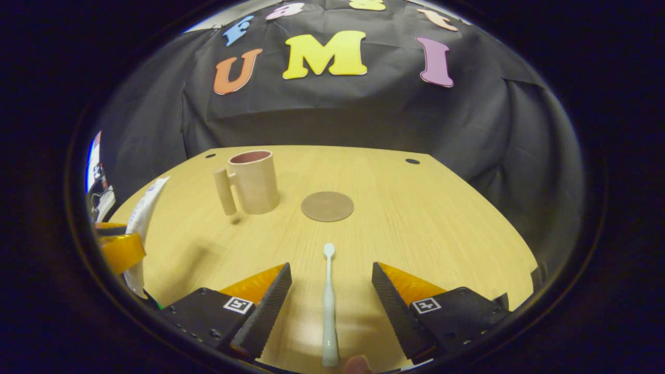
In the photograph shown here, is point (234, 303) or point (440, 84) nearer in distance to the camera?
point (234, 303)

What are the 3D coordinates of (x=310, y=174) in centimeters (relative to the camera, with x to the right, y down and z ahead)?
(-5.7, -4.8, 41.5)

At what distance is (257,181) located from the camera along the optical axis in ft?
0.792

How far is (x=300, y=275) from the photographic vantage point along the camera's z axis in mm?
159

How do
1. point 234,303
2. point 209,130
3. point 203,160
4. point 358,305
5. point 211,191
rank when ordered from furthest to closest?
1. point 209,130
2. point 203,160
3. point 211,191
4. point 358,305
5. point 234,303

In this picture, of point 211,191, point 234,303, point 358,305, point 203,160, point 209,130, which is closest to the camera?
point 234,303

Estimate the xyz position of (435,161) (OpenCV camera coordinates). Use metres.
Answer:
(0.394, -0.134, 0.554)

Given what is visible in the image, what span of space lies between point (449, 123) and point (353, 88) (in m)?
0.414

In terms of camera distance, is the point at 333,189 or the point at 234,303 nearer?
the point at 234,303

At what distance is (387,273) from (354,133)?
611 millimetres

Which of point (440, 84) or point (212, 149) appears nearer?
point (440, 84)

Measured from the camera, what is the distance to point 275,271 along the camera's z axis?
0.120 metres

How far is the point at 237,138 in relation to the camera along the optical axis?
28.62 inches

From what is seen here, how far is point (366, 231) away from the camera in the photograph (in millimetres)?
228

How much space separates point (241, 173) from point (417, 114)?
24.82 inches

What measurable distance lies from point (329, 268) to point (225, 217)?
0.675ft

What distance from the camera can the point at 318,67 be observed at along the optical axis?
0.490 metres

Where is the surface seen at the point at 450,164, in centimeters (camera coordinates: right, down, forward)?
(50.7, -13.4, 58.6)

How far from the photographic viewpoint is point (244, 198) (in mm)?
246

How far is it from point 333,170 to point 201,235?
13.83 inches

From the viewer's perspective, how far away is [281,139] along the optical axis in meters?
0.695

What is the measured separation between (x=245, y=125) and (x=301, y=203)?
0.665m

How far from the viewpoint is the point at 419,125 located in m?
0.547
